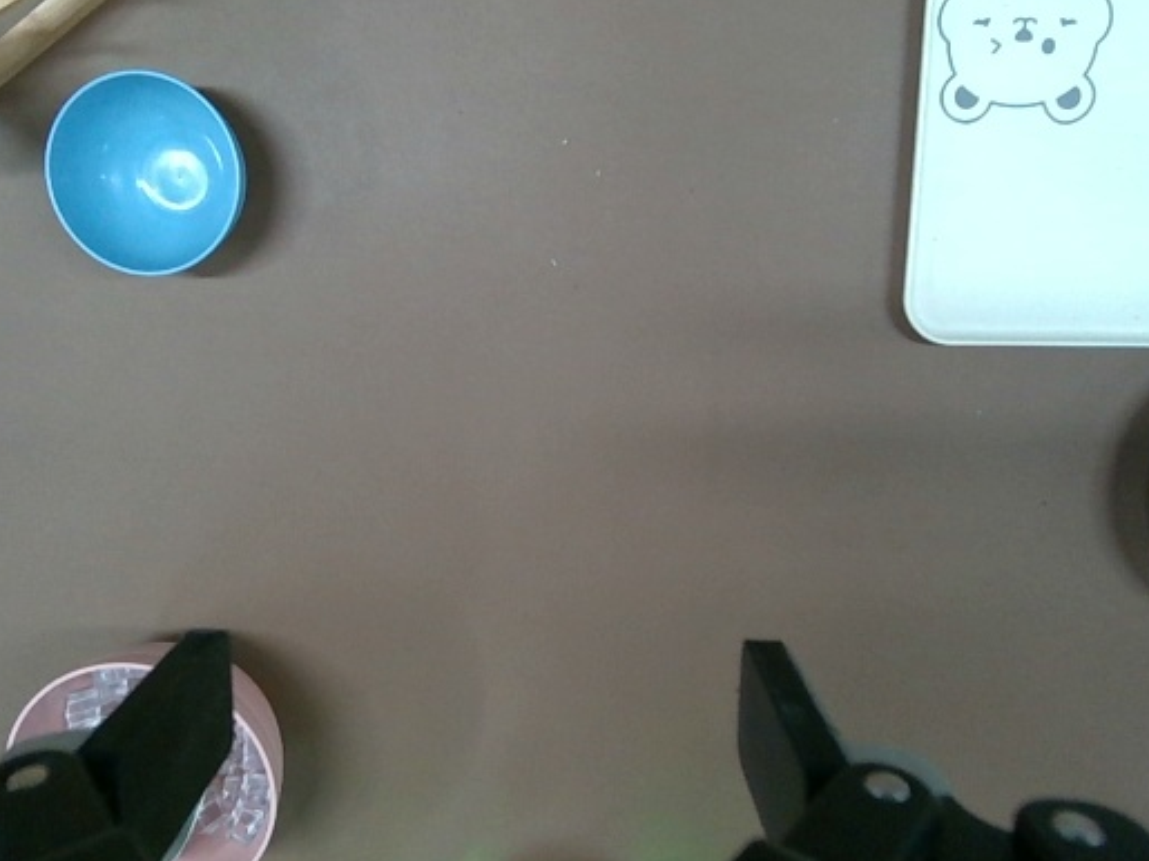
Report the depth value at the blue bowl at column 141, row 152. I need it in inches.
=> 23.9 in.
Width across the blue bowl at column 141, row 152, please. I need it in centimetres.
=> 13.2 cm.
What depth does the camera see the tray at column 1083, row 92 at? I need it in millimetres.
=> 588 mm.
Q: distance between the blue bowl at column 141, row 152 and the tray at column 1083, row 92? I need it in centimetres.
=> 65.5 cm.
